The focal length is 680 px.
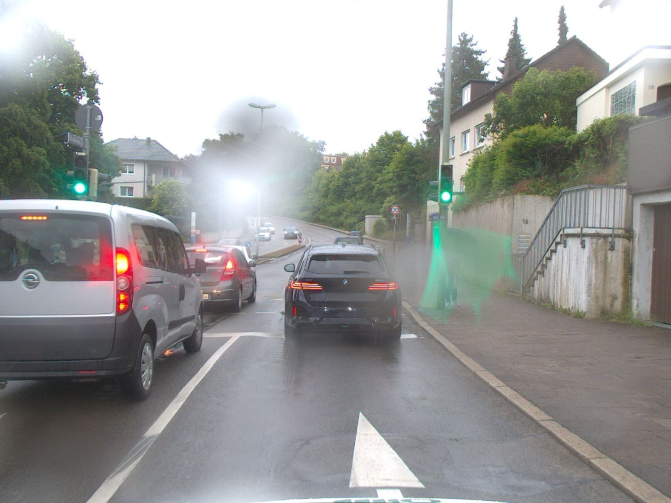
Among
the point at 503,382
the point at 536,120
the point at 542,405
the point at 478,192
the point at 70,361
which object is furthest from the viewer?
the point at 478,192

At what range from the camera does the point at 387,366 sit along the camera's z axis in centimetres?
954

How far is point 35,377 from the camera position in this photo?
5815 mm

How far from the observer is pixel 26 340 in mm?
5881

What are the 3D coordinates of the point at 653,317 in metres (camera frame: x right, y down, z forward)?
(6.09, 1.20, 12.85)

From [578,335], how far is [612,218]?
5172 mm

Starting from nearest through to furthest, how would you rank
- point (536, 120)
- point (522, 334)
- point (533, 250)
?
point (522, 334) < point (533, 250) < point (536, 120)

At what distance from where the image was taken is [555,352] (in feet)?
31.1

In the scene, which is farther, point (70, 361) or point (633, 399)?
point (633, 399)

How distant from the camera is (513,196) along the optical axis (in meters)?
19.0

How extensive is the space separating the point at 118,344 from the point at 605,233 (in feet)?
33.8

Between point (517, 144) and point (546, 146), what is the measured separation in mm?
814

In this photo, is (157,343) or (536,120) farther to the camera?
(536,120)

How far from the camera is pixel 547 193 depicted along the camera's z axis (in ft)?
61.5

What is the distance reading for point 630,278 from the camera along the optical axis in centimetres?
1320

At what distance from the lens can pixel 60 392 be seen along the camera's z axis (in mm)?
5928

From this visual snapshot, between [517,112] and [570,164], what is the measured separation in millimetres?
4594

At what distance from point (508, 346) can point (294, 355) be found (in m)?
3.16

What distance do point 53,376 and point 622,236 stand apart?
10.5 m

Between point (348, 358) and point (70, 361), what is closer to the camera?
point (70, 361)

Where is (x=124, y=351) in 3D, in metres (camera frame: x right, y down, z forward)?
(-1.86, 0.84, 6.03)

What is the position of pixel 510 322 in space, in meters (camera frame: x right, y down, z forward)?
(3.30, 1.29, 12.70)

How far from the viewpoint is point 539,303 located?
16.3 metres
